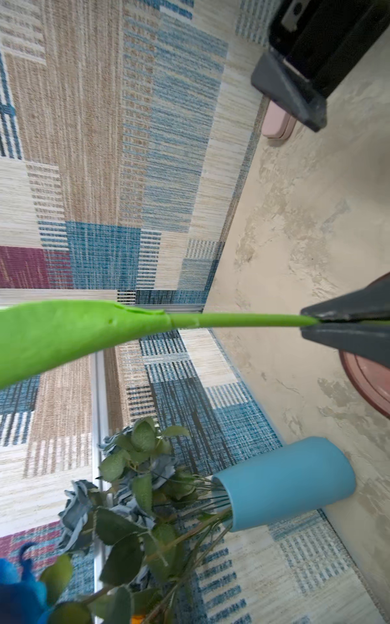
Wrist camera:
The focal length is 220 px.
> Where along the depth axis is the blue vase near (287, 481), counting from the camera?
about 0.333 m
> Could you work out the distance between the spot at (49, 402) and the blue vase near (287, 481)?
about 0.486 m
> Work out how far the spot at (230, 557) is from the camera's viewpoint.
about 0.380 m
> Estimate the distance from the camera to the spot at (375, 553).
about 0.348 m
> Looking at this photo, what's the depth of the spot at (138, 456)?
about 0.302 m
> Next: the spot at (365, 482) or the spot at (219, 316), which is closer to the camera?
the spot at (219, 316)
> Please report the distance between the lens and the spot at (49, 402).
about 0.513 m
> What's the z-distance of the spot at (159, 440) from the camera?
about 0.338 m
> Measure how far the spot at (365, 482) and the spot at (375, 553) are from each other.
about 0.108 m
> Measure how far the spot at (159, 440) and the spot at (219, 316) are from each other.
about 0.327 m
